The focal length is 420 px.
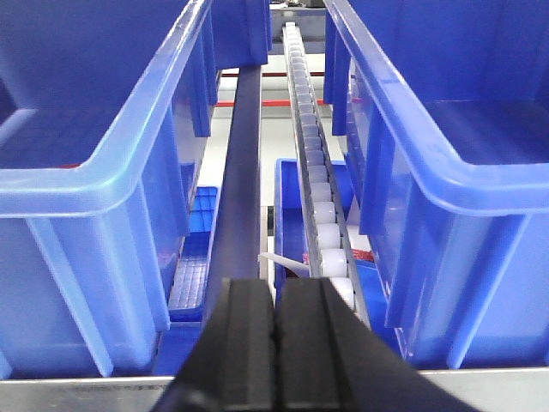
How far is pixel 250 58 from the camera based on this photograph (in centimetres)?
69.4

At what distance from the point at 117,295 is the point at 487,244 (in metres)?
0.190

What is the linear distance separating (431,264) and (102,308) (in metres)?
0.179

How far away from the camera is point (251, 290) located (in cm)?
10.2

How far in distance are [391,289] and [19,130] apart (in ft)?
1.739

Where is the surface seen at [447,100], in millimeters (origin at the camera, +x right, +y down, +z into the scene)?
(245, -128, 605)

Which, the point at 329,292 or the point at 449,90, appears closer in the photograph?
the point at 329,292

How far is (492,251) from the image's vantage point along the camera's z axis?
20.8cm

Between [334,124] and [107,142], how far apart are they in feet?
1.252

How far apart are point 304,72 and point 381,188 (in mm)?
536

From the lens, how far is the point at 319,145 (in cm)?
58.2

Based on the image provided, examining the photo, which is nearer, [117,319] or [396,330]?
[117,319]

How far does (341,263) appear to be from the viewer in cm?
38.8

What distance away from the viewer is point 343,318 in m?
0.091

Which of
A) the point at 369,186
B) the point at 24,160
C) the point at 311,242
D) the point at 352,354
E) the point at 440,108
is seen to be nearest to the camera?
the point at 352,354

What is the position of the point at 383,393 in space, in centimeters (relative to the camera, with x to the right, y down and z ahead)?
(1.7, 3.1, 6.6)

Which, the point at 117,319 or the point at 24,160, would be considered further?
the point at 24,160

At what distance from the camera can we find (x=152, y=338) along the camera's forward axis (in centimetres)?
28.4

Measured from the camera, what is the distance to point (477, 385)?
28.0 cm

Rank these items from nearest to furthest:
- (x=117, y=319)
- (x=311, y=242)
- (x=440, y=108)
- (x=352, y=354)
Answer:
(x=352, y=354)
(x=117, y=319)
(x=311, y=242)
(x=440, y=108)

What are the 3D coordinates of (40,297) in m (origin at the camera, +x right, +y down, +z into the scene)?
(-0.124, 0.056, 0.227)

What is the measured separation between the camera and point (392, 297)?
0.282 m

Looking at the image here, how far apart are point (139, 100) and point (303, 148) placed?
0.362 m
